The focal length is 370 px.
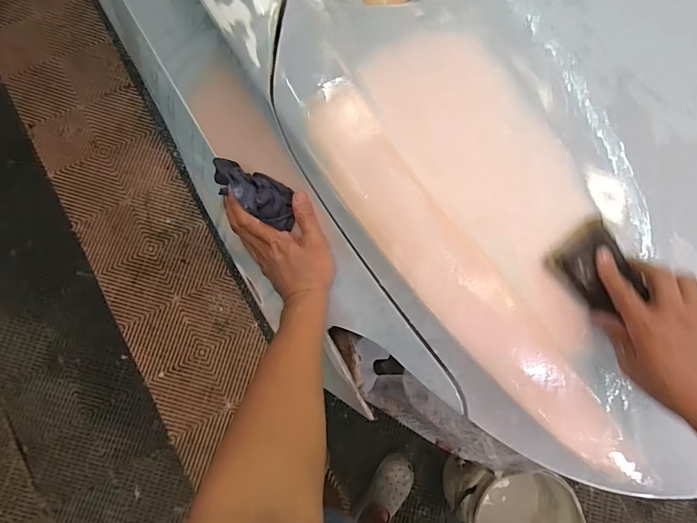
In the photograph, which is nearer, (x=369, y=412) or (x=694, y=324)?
(x=694, y=324)

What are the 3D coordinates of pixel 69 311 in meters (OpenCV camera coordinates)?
(-0.899, 0.161, 1.186)

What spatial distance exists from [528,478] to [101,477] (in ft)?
4.259

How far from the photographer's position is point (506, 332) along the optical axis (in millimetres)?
434

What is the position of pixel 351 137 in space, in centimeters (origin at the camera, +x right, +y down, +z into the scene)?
(0.3, -13.2, 39.1)

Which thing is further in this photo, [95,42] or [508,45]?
[95,42]

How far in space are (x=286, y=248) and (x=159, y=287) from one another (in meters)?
0.986

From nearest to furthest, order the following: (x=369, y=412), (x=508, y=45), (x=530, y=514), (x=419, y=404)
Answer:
(x=508, y=45)
(x=369, y=412)
(x=419, y=404)
(x=530, y=514)

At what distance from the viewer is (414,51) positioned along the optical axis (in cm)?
40.0

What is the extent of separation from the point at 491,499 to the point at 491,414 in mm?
860

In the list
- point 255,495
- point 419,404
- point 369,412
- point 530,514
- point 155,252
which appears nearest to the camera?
point 255,495

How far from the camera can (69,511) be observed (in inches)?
43.29

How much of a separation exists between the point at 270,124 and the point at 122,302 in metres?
1.086

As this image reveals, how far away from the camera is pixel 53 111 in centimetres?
127.6

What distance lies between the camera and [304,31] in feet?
1.253

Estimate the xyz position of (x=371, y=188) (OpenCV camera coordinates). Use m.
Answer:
(0.025, -0.080, 0.403)

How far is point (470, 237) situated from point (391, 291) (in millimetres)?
111

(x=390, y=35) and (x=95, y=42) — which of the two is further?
(x=95, y=42)

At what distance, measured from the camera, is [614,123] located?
42.8 cm

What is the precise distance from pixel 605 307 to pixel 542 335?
0.244 feet

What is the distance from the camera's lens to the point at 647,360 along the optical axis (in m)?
0.360

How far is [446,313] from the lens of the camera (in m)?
0.429

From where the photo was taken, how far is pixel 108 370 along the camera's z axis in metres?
1.193
